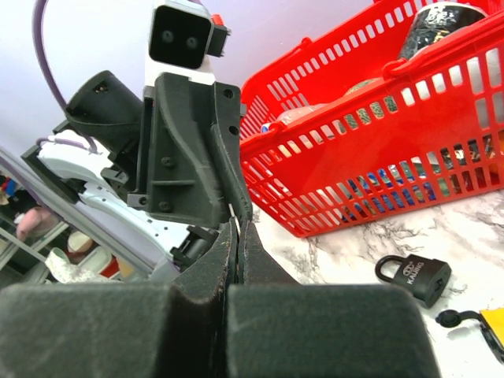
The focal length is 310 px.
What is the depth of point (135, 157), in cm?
31.8
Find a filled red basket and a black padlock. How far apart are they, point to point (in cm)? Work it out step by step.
Filled red basket: at (378, 142), depth ≈ 38.3 cm
Black padlock: at (414, 275), depth ≈ 37.2 cm
Difference in the image plane ≈ 16.7 cm
Depth difference = 38.3 - 37.2 = 1.1 cm
Total distance = sqrt(difference in the image plane^2 + depth difference^2) = sqrt(16.7^2 + 1.1^2) = 16.7 cm
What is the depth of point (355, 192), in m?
0.465
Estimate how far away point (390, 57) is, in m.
0.565
